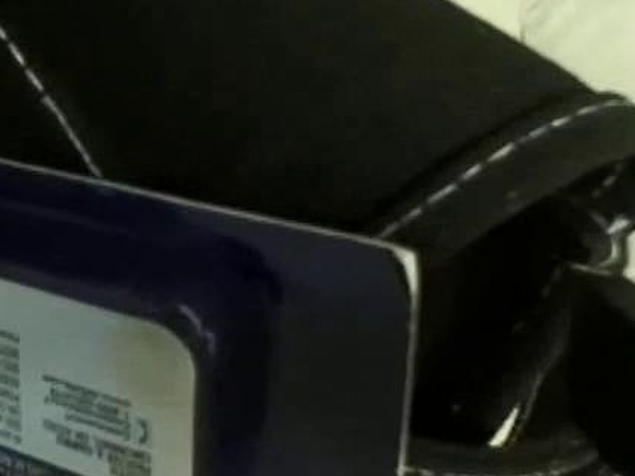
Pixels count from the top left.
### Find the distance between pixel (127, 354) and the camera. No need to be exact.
0.18 m

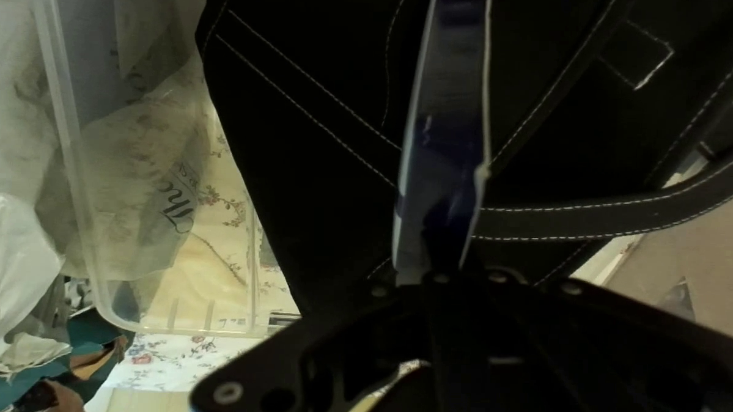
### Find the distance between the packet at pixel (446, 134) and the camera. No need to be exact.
0.13 m

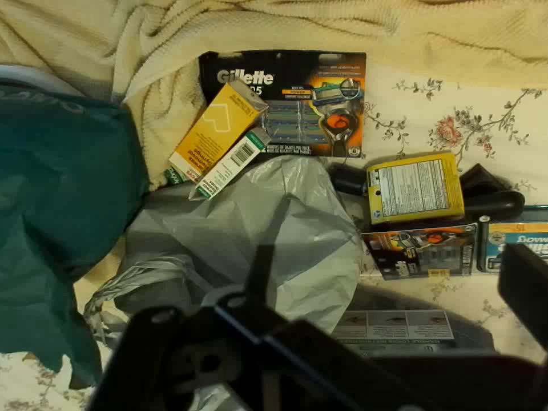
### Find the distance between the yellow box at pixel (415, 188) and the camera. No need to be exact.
0.51 m

